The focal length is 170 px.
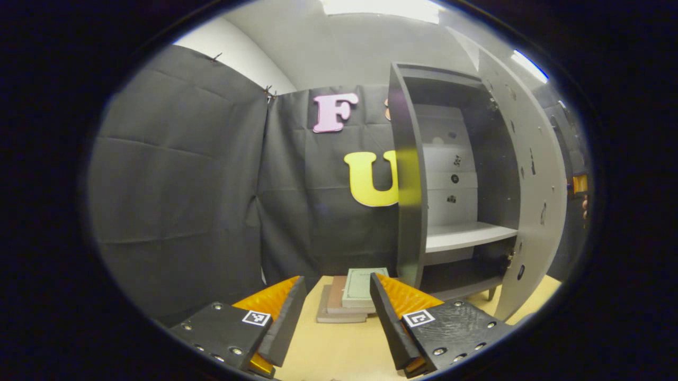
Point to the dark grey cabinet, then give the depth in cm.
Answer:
(408, 174), 51.0 cm

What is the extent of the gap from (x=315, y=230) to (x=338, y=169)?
0.416 meters

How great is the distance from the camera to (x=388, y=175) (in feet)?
2.946

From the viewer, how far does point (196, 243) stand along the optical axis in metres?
0.530

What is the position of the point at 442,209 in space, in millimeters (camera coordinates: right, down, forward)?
(459, 86, 640)

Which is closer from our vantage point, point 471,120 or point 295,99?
point 471,120

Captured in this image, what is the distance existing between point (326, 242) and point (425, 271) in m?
0.565

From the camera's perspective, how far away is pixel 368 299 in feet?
1.576

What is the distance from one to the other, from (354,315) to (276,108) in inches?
56.58

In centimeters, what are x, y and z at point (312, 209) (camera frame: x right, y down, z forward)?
(-14.2, 11.0, 94.3)

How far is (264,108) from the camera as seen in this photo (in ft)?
3.287

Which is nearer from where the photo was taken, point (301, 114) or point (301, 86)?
point (301, 114)

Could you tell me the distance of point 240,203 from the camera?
824 millimetres

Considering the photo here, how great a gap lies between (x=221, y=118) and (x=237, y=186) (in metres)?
0.450

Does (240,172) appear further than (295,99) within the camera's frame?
No

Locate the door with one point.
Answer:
(534, 180)

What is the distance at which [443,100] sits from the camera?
1.852 ft

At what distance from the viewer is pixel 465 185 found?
24.19 inches

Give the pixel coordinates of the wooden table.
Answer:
(345, 349)

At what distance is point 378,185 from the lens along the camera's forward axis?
0.900m
